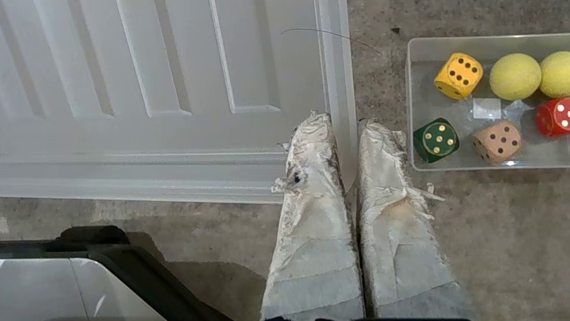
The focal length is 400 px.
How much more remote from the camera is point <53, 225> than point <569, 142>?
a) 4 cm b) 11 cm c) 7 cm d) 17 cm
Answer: b)
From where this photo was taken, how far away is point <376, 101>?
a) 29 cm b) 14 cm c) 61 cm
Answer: c)
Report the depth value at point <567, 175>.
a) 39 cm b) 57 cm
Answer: b)
